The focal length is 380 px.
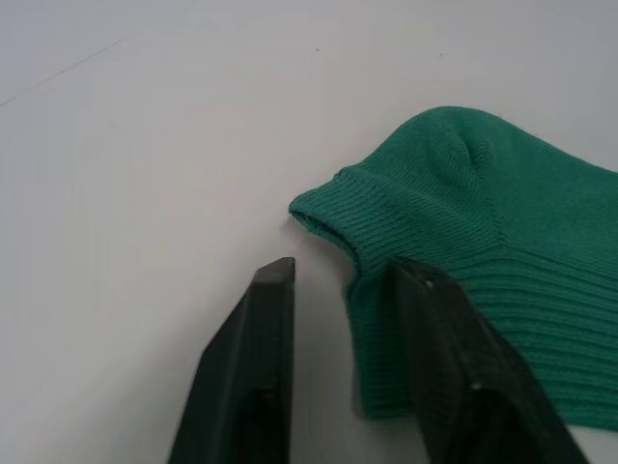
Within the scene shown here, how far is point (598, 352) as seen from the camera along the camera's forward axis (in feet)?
0.309

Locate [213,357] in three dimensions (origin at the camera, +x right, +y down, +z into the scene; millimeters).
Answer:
(-18, 22, 64)

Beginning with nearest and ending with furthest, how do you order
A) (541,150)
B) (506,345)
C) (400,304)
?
(506,345), (400,304), (541,150)

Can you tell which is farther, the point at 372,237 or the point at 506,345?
the point at 372,237

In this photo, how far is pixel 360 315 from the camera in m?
0.092

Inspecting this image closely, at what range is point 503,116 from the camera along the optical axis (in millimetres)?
139

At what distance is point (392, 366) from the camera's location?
87 mm

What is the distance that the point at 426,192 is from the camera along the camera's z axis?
0.112 m

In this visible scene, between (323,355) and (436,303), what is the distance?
0.036 meters

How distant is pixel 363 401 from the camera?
0.281ft

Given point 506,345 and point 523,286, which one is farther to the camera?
point 523,286

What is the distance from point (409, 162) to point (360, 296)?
47mm

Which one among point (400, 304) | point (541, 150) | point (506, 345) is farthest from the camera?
point (541, 150)

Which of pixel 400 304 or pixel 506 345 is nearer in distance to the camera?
pixel 506 345

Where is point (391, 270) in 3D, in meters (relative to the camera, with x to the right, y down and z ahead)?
(0.019, 0.010, 0.092)

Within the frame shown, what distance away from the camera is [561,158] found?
0.387 feet

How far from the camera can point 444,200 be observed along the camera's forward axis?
11.2 centimetres

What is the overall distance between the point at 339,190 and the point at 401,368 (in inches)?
1.91

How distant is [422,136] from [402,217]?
0.099 feet

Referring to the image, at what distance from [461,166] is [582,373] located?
6.3 centimetres

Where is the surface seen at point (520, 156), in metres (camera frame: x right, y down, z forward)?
(0.064, -0.022, 0.116)

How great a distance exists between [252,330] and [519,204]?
0.091 metres

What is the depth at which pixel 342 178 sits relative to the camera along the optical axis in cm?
11.0
